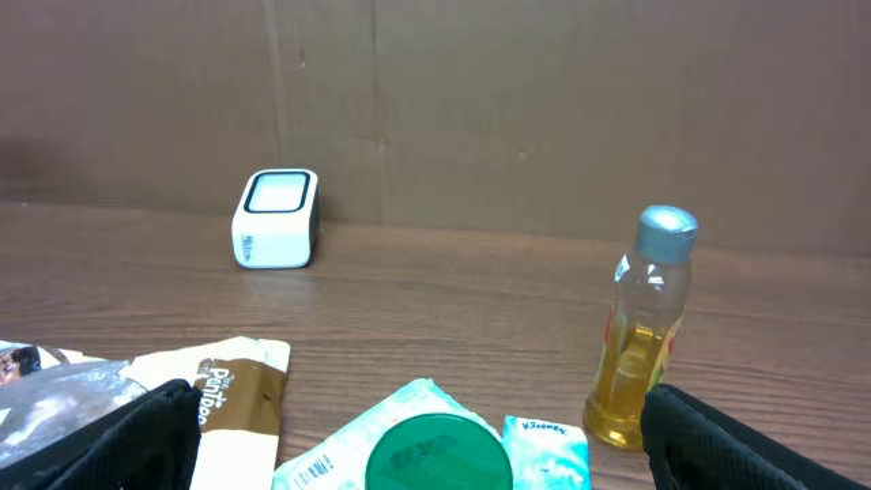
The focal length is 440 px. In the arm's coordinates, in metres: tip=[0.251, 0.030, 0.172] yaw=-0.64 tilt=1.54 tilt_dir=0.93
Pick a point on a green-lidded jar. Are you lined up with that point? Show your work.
Green-lidded jar: at (437, 453)
Going straight down, the gripper lands: below the picture
Offset right in the picture ≈ 0.002 m
Offset up in the picture ≈ 0.060 m
Picture right, in the arm's axes = (cos(yaw), sin(yaw)) = (cos(-0.64), sin(-0.64)) = (0.802, -0.597)
Picture up, in the arm's axes = (-sin(yaw), cos(yaw)) = (0.597, 0.802)
Move = offset right · picture right + offset up · picture up = 0.002 · (0.802, -0.597) + 0.060 · (0.597, 0.802) = (0.037, 0.047) m
Goal = tip + move = (0.251, 0.030) + (0.037, 0.047) = (0.288, 0.077) m
Length of the move = √(0.037² + 0.047²) = 0.060 m
Lined up (within 0.02 m)? 0.060 ≥ 0.02, so no
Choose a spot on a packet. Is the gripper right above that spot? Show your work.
Packet: at (546, 447)
Going straight down, the gripper lands: below the picture
Offset right in the picture ≈ 0.071 m
Offset up in the picture ≈ 0.119 m
Picture right, in the arm's axes = (cos(yaw), sin(yaw)) = (cos(-0.64), sin(-0.64)) = (0.802, -0.597)
Picture up, in the arm's axes = (-sin(yaw), cos(yaw)) = (0.597, 0.802)
Move = offset right · picture right + offset up · picture up = 0.071 · (0.802, -0.597) + 0.119 · (0.597, 0.802) = (0.128, 0.053) m
Goal = tip + move = (0.251, 0.030) + (0.128, 0.053) = (0.379, 0.083) m
Length of the move = √(0.128² + 0.053²) = 0.139 m
Lined up (within 0.02 m)? 0.139 ≥ 0.02, so no
